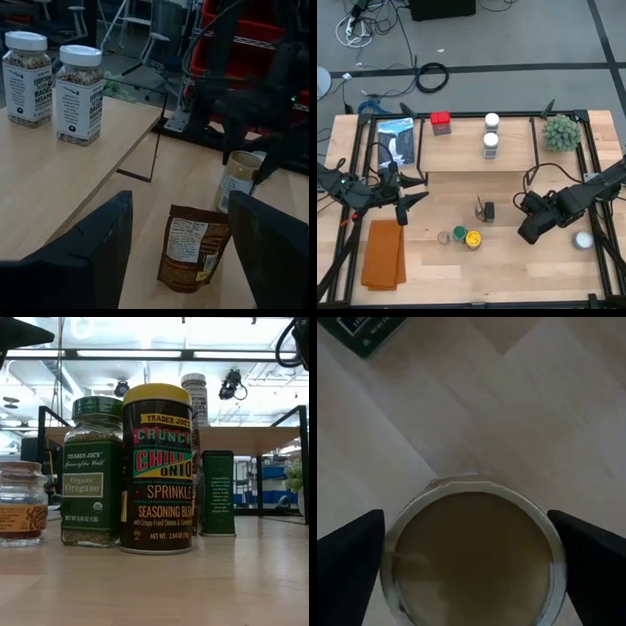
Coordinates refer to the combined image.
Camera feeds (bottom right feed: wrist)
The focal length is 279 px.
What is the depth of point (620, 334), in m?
0.18
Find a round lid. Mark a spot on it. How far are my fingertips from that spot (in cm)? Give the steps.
Where the fingertips would meet: pixel (466, 520), depth: about 10.9 cm
Round lid: pixel (473, 544), depth: about 8.7 cm
Forward = object depth - fingertip depth = 8.7 - 10.9 = -2.2 cm
Right of the fingertips: about 0.0 cm
Down from the fingertips: about 0.4 cm
Distance = sqrt(forward^2 + right^2 + down^2) = sqrt((-2.2)^2 + 0.0^2 + 0.4^2) = 2.2 cm
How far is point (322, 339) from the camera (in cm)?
19.9
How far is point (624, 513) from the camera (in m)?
0.19
